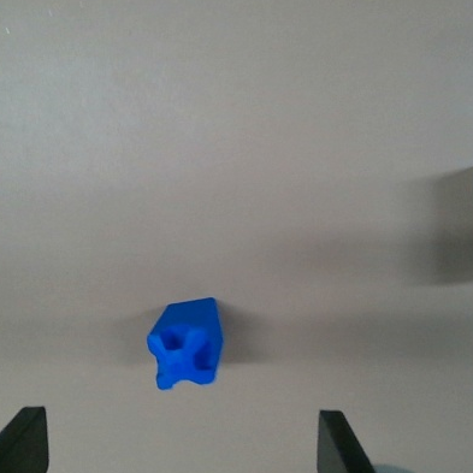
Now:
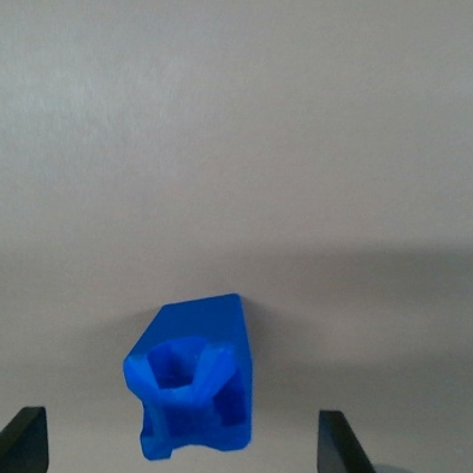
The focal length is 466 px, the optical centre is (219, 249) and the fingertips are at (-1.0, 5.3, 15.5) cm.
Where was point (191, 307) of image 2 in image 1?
[185, 306]
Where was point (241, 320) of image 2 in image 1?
[216, 314]
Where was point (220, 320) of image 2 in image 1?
[203, 314]
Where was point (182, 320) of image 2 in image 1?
[180, 315]
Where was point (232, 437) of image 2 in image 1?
[205, 374]
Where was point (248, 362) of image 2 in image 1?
[220, 339]
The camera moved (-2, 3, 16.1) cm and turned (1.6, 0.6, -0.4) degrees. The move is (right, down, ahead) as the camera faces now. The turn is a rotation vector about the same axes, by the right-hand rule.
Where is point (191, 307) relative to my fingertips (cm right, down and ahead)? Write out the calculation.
In image 1: (185, 306)
Lens distortion: small, but there's too little parallax to triangulate reliably
Estimated depth ≈ 25.1 cm
Right of the camera = (x - centre x) * depth / focal length = (191 - 219) * 25.1 / 466 = -1.5 cm
Down from the camera = (y - centre y) * depth / focal length = (307 - 249) * 25.1 / 466 = 3.1 cm
Offset = (right, down, depth) - fingertips = (-1.5, 3.1, 25.1) - (-1.0, 5.3, 15.5) = (-0.5, -2.2, 9.6) cm
Between the fingers? no
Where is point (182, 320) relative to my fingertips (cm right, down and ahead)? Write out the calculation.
In image 1: (180, 315)
Lens distortion: small
Without the rotation = (180, 315) rotated by (-1.6, -0.6, 0.4) degrees = (174, 328)
Disparity in x = 174 - 182 = -8 px, too small to triangulate
Estimated depth ≈ 22.8 cm
Right of the camera = (x - centre x) * depth / focal length = (182 - 219) * 22.8 / 466 = -1.8 cm
Down from the camera = (y - centre y) * depth / focal length = (320 - 249) * 22.8 / 466 = 3.5 cm
Offset = (right, down, depth) - fingertips = (-1.8, 3.5, 22.8) - (-1.0, 5.3, 15.5) = (-0.8, -1.8, 7.3) cm
Between the fingers? no
